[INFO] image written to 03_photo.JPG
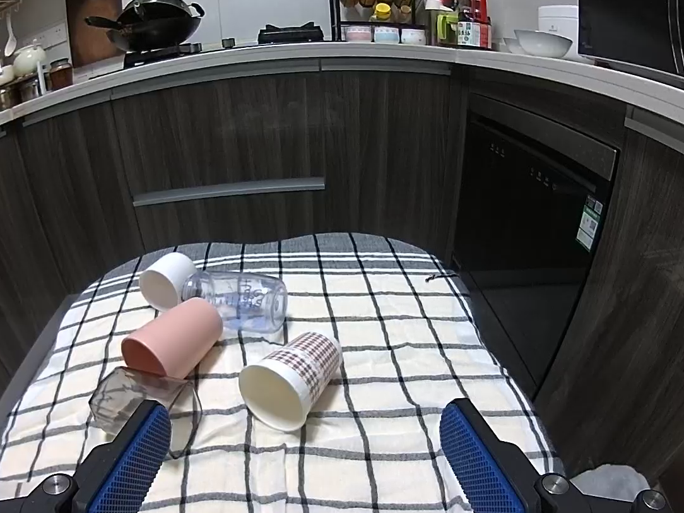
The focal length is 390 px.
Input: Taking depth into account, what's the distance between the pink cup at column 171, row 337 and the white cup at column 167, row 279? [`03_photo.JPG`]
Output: About 130 millimetres
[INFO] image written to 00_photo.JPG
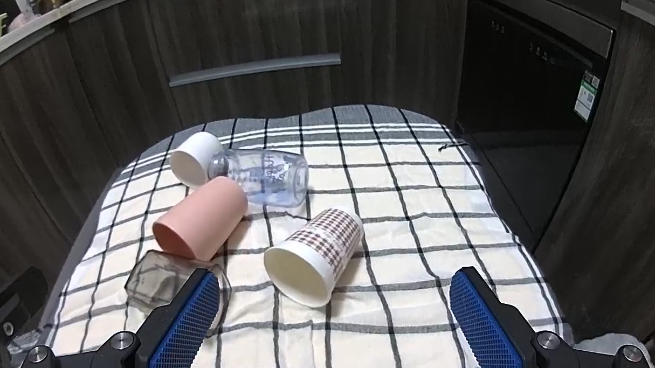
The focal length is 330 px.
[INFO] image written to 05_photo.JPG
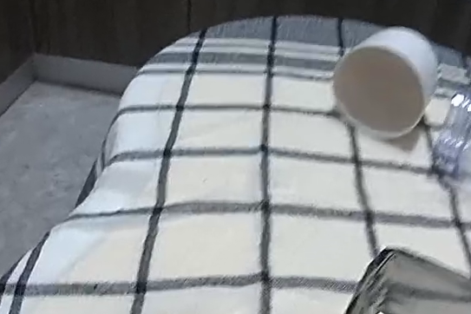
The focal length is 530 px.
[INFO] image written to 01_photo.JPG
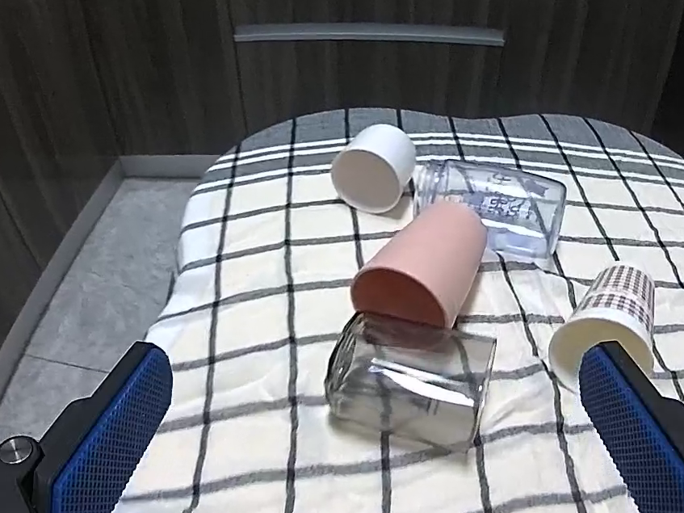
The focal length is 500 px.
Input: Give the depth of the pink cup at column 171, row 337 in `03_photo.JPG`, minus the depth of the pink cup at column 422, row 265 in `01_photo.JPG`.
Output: 62 millimetres
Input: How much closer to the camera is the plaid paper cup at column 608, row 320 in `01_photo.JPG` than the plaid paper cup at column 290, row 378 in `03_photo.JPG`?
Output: 43 millimetres
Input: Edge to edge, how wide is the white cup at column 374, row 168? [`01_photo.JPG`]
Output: About 67 millimetres
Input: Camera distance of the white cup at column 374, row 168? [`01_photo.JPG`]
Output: About 438 millimetres
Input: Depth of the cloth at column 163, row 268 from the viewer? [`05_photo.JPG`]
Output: About 264 millimetres
